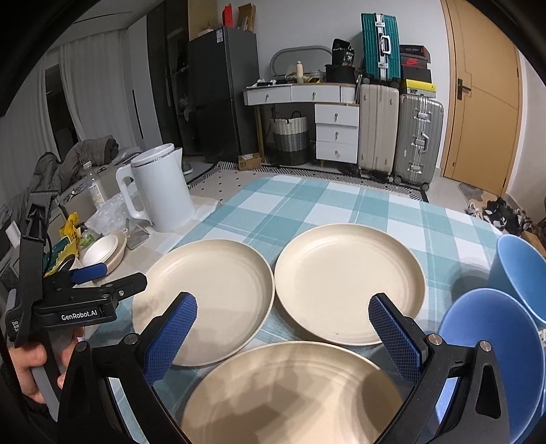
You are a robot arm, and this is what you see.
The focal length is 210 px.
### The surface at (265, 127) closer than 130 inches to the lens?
yes

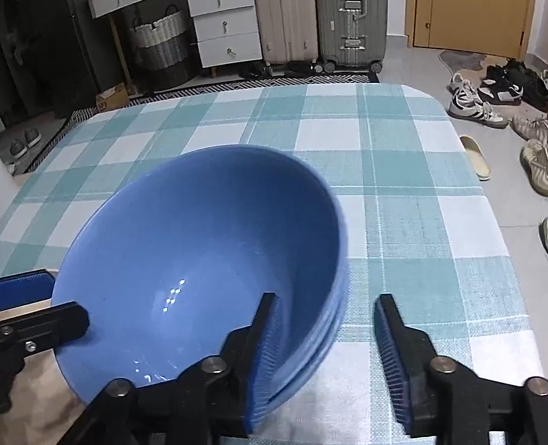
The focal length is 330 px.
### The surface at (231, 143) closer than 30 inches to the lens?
yes

